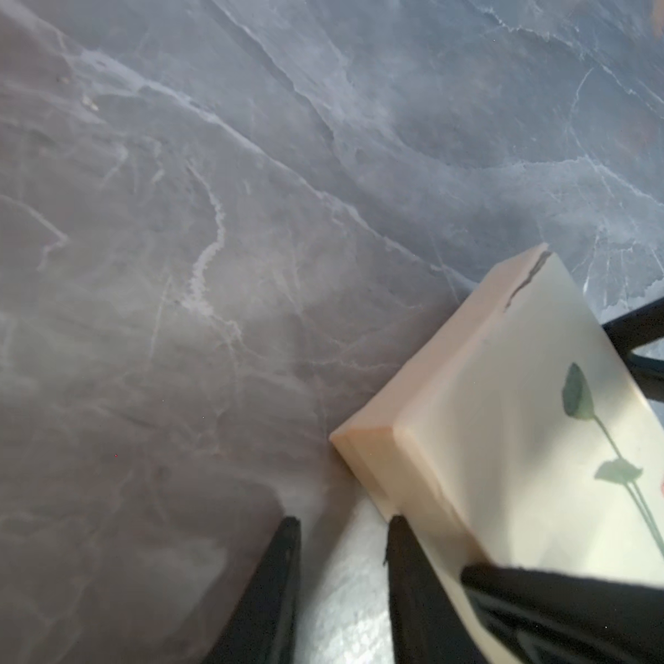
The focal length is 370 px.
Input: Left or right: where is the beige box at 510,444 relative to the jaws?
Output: right
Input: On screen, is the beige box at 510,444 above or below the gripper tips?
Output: above
